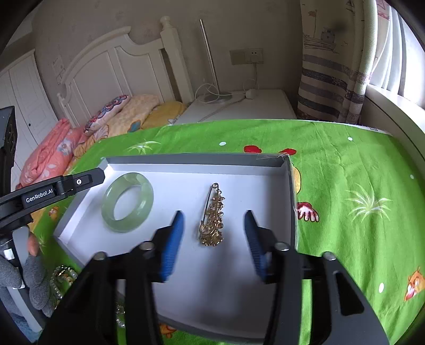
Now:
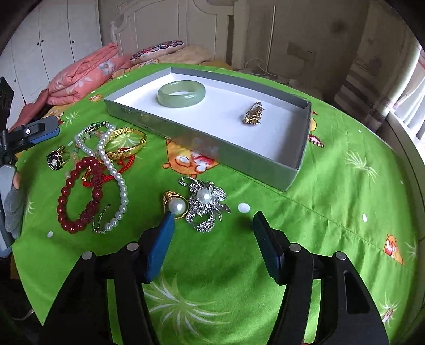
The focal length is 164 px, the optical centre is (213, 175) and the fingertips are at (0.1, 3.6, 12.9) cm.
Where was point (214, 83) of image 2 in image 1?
[159, 168]
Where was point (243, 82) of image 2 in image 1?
[189, 158]
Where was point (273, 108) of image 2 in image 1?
[240, 181]
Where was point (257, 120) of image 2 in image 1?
[217, 234]
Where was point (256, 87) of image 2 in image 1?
[207, 160]
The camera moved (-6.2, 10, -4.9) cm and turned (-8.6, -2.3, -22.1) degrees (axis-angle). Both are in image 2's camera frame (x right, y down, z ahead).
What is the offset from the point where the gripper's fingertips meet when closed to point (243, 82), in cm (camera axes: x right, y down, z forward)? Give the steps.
Match in image 1: (189, 158)
Lens distortion: too large to triangulate
Estimated depth ≈ 24.9 cm
Right of the camera ≈ 5.1 cm
Down from the camera ≈ -16.2 cm
From the fingertips = (right, down, depth) − fingertips = (5.1, -16.2, 24.9) − (0.1, 3.6, 12.9) = (5.0, -19.8, 12.0) cm
Between the fingers? no
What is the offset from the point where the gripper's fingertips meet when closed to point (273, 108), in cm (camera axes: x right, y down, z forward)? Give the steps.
Match in image 1: (240, 181)
Lens distortion: too large to triangulate
Estimated depth ≈ 23.3 cm
Right of the camera ≈ 9.5 cm
Down from the camera ≈ -10.6 cm
From the fingertips = (right, down, depth) − fingertips = (9.5, -10.6, 23.3) − (0.1, 3.6, 12.9) = (9.4, -14.2, 10.4) cm
Between the fingers? no
